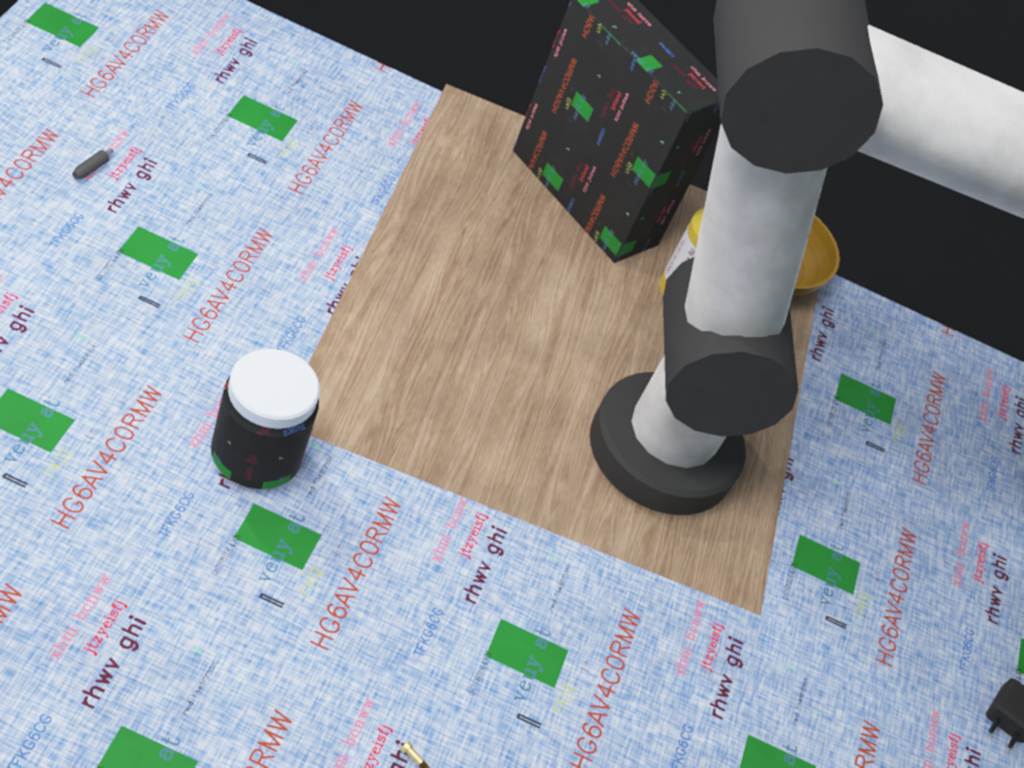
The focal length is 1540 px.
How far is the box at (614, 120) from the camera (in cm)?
154.0
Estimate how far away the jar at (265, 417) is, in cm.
123.2
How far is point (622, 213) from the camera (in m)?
1.478
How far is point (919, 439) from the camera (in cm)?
148.2
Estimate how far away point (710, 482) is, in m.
1.323
